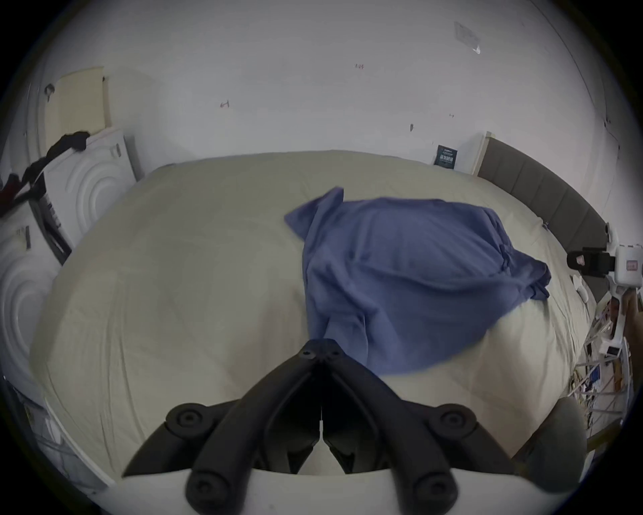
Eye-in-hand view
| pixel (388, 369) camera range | 18 cm |
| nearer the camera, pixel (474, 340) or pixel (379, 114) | Pixel (474, 340) |
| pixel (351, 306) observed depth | 23 cm |
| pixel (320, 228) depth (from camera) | 33 cm |
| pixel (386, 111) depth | 76 cm |
